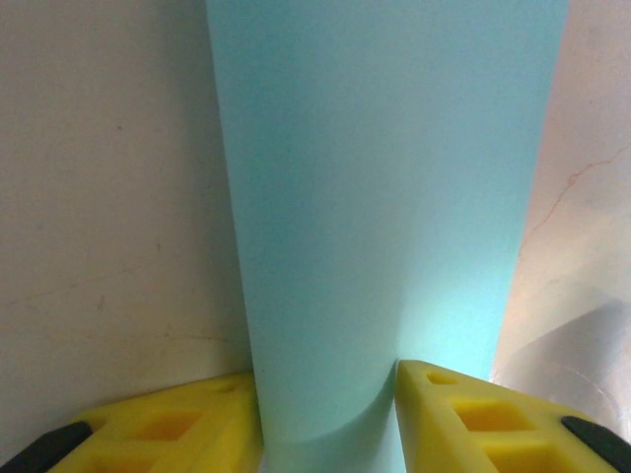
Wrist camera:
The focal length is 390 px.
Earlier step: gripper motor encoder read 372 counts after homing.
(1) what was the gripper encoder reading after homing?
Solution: It read 372 counts after homing.
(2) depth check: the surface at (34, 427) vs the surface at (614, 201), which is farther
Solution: The surface at (614, 201), it's more distant.
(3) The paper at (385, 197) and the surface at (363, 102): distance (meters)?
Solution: Around 0.020 m.
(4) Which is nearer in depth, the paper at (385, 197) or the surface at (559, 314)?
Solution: The paper at (385, 197), I think.
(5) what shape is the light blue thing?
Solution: long, straight-edged strip
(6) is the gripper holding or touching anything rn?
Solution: looks like the light blue strip, between the fingers
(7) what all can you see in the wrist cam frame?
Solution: Two yellow gripper fingers with dark ends, a light blue strip, and a pale surface with cracks or scratches.
